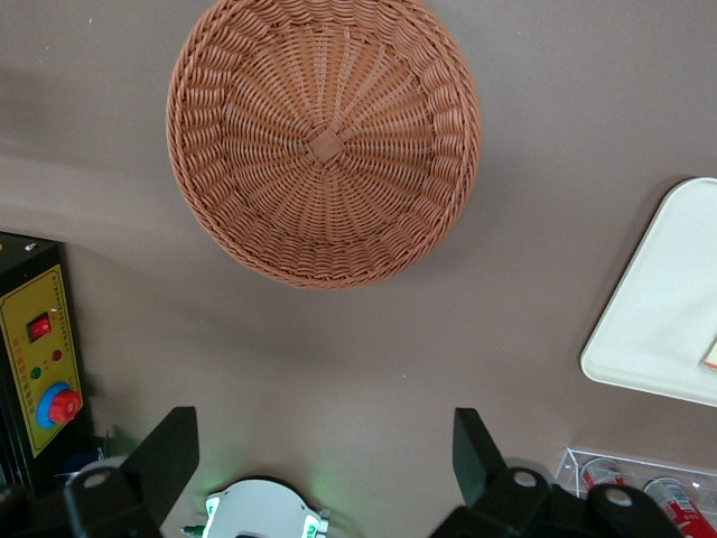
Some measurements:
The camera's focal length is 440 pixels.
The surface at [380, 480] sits 67.2 centimeters from the camera.
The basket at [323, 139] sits 44.3 centimeters from the camera.
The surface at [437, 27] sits 35.8 centimeters from the camera.
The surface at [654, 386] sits 55.8 centimeters from the camera.
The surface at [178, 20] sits 41.8 centimeters from the camera.
